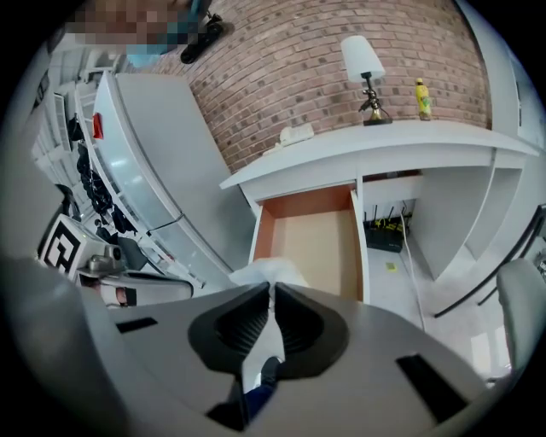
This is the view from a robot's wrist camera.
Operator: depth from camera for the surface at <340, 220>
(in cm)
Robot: 38.8 centimeters.
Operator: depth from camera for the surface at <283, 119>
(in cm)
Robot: 64.9 centimeters.
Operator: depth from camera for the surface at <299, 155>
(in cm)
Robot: 25.2 centimeters.
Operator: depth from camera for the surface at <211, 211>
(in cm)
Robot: 69.4 centimeters.
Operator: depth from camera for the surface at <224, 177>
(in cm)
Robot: 83.0 centimeters.
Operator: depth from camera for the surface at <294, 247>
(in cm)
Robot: 41.9 centimeters.
